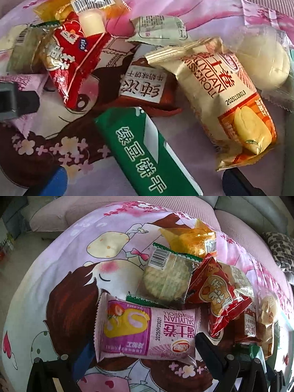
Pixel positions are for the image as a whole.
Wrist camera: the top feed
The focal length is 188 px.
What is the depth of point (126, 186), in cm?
11.8
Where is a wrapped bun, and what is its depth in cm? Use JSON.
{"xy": [262, 64], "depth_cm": 12.2}
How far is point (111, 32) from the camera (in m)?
0.210
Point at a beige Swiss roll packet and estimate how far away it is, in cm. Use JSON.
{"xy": [225, 103], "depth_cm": 9.9}
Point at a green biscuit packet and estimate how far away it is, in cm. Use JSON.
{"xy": [149, 165], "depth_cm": 8.7}
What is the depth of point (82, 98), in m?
0.160
